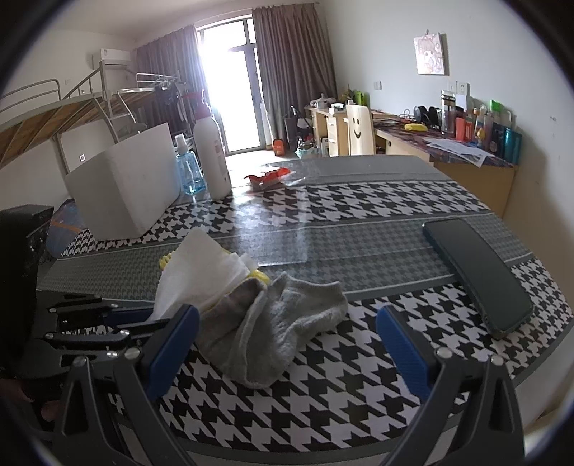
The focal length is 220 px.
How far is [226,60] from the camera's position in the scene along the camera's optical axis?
2623 mm

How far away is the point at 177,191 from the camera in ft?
1.32

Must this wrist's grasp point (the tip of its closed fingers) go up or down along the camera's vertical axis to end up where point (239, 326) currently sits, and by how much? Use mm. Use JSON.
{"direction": "down", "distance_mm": 24}

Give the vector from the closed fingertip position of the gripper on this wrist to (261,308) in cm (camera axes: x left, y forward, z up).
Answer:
(1.8, 1.3, -0.6)

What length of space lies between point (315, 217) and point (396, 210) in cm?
11.5

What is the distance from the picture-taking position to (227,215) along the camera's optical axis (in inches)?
12.50

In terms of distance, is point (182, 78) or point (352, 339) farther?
point (182, 78)

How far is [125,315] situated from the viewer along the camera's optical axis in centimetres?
13.6

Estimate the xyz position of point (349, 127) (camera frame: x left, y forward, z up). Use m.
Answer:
(-0.368, 1.133, 0.691)

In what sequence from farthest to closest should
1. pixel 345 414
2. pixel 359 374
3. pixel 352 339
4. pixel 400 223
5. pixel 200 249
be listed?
pixel 400 223, pixel 200 249, pixel 352 339, pixel 359 374, pixel 345 414

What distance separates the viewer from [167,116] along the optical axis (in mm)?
2944

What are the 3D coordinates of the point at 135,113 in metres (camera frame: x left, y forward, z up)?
(2.604, 2.584, 2.251)

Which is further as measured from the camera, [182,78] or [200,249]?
[182,78]

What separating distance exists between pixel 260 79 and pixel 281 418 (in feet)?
12.74

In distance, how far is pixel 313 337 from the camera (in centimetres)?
15.2

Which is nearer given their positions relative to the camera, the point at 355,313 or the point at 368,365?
the point at 368,365

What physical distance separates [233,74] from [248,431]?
4124mm

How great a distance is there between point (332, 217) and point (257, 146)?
149.23 inches

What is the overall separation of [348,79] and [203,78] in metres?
2.28

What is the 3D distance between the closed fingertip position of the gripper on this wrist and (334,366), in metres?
0.06

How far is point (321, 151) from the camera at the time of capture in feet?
7.76

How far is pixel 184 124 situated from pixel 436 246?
389.3 centimetres

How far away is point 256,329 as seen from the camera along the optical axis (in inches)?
5.60

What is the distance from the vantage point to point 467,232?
0.648 ft

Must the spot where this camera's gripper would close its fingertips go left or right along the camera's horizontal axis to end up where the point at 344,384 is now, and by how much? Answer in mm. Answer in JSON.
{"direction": "right", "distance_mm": 37}

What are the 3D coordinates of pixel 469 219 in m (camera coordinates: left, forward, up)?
(-0.266, 0.238, 0.036)

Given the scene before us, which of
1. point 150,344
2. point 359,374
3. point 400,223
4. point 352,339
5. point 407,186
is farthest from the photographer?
point 407,186
